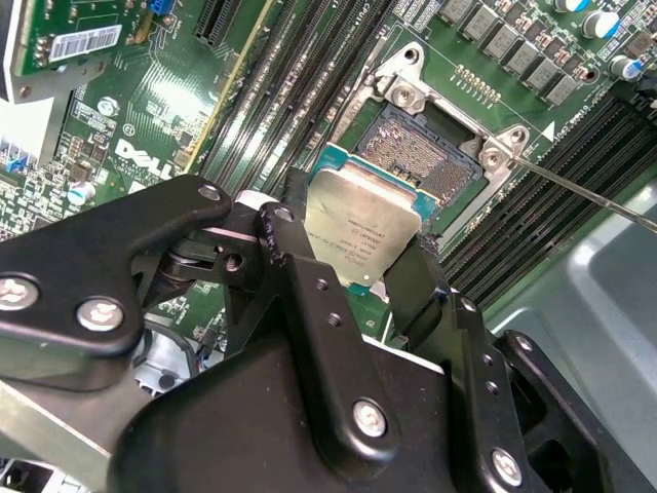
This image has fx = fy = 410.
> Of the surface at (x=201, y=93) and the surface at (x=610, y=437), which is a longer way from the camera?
The surface at (x=201, y=93) is the more distant one.
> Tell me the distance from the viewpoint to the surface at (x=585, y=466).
Looks like 8.4 centimetres.
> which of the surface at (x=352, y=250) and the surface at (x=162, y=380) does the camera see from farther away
The surface at (x=162, y=380) is farther.
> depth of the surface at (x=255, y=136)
16.9 centimetres, roughly.
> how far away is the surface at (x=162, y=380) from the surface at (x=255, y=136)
I'd say 19.0 centimetres.
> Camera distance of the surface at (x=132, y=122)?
Depth: 17.1 centimetres.
